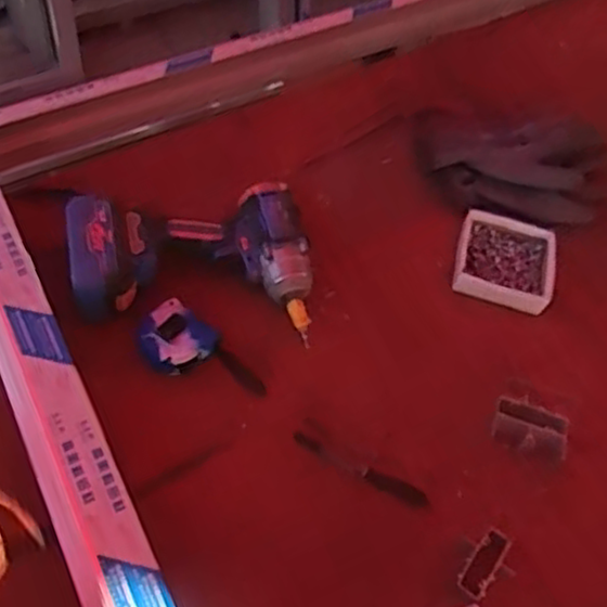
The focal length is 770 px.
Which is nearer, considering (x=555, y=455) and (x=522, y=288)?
(x=555, y=455)

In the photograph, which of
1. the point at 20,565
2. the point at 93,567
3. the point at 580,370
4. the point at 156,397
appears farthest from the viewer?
the point at 580,370

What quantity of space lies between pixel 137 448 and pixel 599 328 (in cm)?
51.9

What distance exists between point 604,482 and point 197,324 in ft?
1.384

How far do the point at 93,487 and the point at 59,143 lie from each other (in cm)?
45.0

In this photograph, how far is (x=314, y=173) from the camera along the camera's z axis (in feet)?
3.094

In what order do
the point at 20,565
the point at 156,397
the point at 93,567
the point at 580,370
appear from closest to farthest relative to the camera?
the point at 93,567
the point at 20,565
the point at 156,397
the point at 580,370

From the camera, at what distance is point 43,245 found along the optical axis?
80.9 cm

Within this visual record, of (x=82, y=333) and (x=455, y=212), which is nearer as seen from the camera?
(x=82, y=333)

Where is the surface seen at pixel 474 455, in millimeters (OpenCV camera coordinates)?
(160, 144, 776)

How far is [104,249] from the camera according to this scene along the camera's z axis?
759mm

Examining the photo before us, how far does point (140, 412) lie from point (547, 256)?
494 mm

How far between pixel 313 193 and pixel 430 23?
1.149ft

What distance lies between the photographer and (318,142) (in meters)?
0.966

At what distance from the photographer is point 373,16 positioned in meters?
1.053

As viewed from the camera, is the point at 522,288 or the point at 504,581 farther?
the point at 522,288

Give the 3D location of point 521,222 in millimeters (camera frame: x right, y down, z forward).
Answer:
(249, -96, 929)

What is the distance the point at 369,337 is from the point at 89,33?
5.217ft

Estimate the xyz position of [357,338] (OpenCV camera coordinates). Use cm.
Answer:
(5.4, 3.6, 82.8)

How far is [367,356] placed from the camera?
32.12 inches

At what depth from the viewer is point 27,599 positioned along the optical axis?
0.648 metres

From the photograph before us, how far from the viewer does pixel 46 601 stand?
649 millimetres

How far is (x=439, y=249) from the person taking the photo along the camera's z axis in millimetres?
906
